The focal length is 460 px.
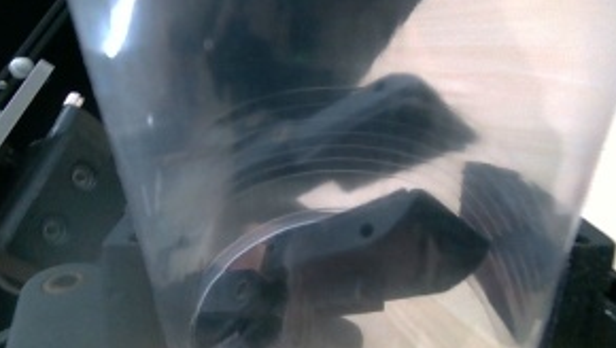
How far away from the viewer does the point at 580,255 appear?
0.08 meters

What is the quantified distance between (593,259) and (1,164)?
0.16m

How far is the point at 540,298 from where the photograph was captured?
0.259ft

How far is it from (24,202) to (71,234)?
0.69 inches

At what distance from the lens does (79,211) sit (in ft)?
0.50

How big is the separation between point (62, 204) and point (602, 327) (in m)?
0.15

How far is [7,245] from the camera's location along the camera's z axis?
137 mm

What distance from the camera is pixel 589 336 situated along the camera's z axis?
7.9 centimetres

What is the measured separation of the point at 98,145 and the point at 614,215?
222mm

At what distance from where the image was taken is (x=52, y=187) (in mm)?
147

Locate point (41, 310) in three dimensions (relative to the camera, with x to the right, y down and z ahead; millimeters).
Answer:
(-36, 19, 62)

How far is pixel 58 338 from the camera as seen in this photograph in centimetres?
5.8

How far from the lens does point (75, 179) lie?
152 millimetres

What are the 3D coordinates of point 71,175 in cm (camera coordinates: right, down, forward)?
(-7.9, 0.0, 15.1)
